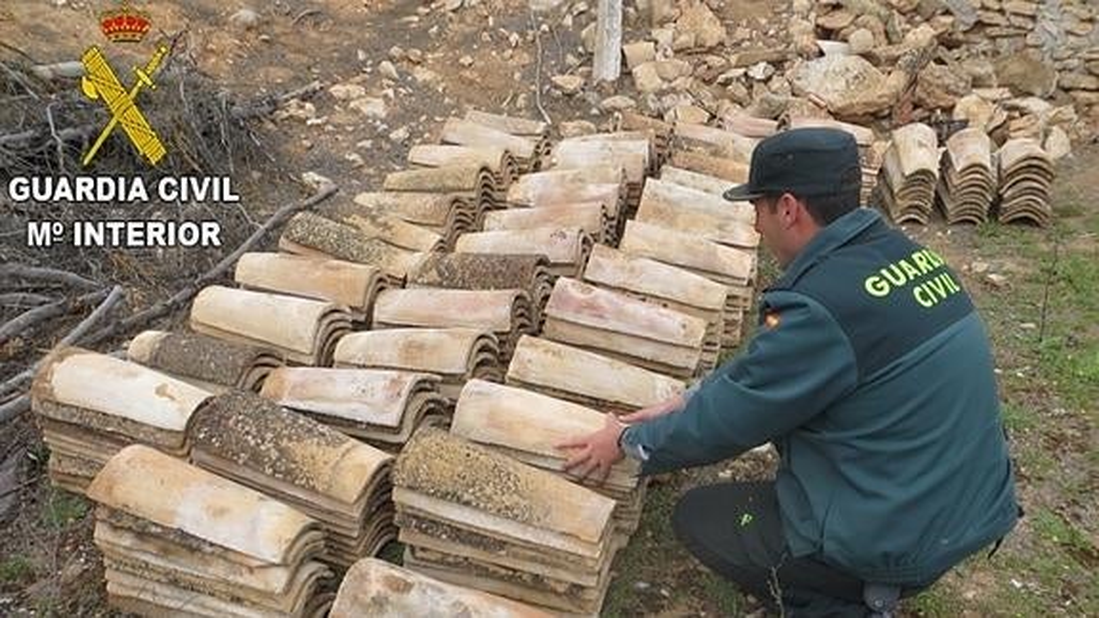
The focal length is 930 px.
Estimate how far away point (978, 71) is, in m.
8.32
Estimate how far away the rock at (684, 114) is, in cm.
792.2
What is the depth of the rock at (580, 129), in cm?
791.8
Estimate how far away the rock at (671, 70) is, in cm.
842.2
